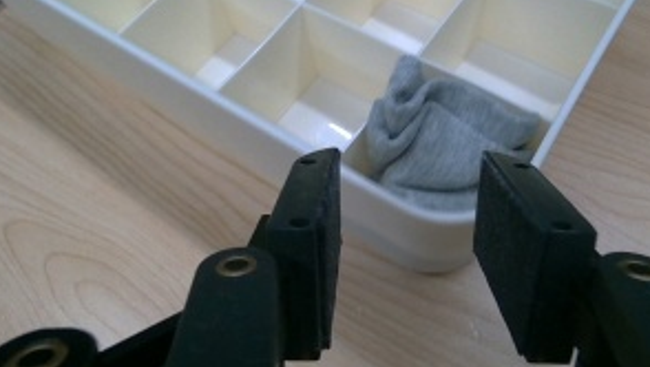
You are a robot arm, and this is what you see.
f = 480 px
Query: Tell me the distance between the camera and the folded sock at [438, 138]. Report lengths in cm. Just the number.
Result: 19.2
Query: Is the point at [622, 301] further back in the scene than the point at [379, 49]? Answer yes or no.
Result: no
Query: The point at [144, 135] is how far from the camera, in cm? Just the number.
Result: 24.6
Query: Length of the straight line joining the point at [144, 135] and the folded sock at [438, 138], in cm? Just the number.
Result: 14.5
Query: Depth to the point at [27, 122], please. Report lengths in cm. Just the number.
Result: 26.1
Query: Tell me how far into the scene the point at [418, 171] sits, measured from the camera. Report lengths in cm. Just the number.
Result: 19.1
